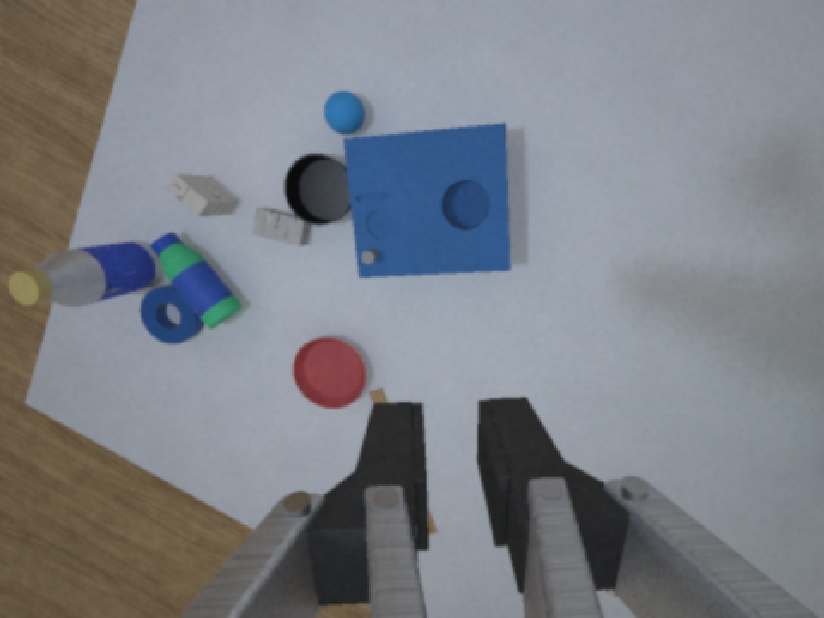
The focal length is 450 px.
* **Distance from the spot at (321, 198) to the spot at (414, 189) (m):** 0.125
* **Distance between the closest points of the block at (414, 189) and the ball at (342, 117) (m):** 0.011
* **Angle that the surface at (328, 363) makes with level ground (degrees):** 0
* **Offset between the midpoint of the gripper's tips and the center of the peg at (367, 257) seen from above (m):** 0.102
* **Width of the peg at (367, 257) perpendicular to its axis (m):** 0.012
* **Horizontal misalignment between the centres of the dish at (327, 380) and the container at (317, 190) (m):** 0.205
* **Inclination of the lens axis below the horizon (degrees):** 73
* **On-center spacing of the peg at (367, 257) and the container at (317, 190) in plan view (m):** 0.087
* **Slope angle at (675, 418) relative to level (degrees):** 0
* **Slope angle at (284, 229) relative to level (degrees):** 0
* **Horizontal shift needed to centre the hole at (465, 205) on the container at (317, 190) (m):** 0.151
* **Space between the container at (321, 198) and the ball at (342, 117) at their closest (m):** 0.024
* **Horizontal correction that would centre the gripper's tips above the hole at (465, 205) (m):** 0.050
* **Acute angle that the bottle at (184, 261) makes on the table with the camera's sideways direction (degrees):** 52
